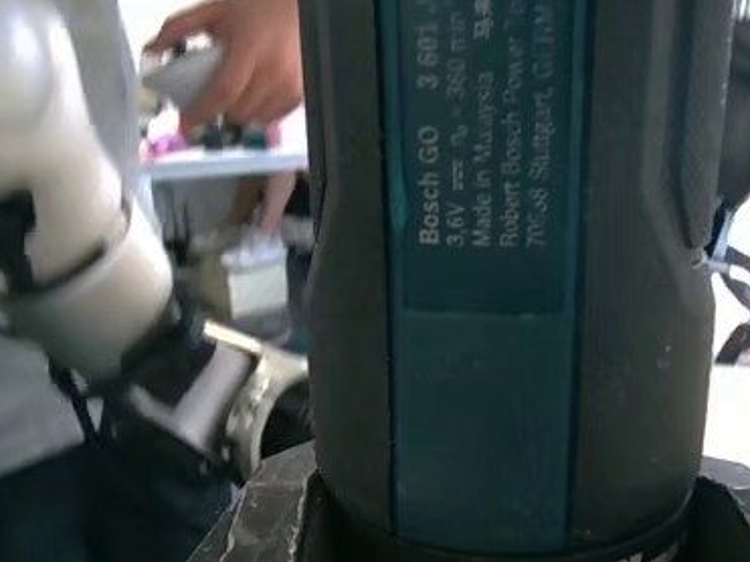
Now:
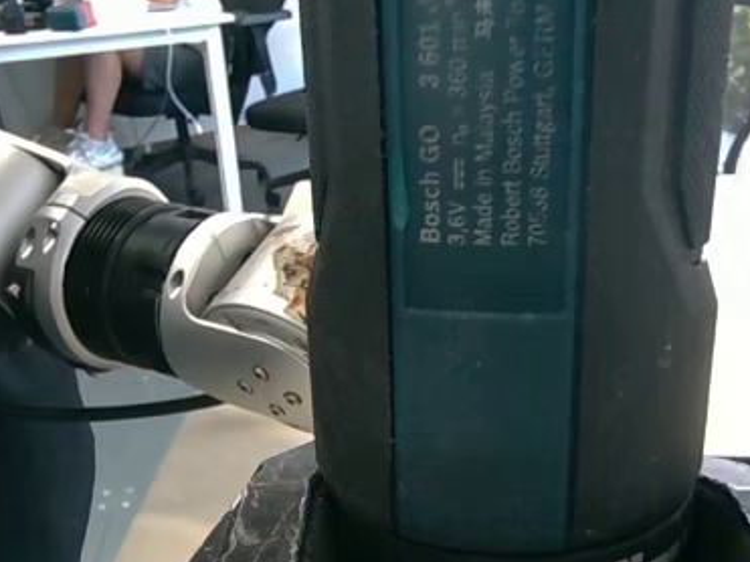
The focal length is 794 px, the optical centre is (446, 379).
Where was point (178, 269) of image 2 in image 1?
hidden
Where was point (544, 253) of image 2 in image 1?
on the gripper
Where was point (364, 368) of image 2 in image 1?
on the gripper
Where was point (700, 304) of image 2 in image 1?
on the gripper
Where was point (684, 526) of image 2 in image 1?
on the gripper
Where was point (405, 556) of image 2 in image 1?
on the gripper
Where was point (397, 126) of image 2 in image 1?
on the gripper
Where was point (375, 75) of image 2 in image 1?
on the gripper
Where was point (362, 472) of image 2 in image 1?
on the gripper
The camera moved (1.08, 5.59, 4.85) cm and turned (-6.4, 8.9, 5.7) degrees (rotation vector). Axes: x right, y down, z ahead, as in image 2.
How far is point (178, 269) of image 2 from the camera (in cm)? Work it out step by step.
Match in image 1: hidden, so can't triangulate
Estimated depth ≈ 23.1 cm
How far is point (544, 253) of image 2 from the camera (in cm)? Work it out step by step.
Match in image 1: it moves with the camera, so can't triangulate
Estimated depth ≈ 6.1 cm
